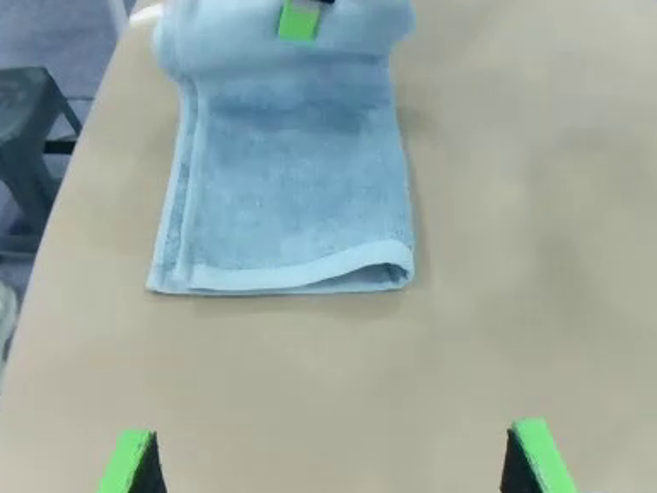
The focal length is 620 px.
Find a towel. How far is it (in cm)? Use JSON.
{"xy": [287, 200], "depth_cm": 43.7}
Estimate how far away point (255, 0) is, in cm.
37.1
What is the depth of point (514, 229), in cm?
42.6
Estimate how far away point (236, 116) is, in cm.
47.7
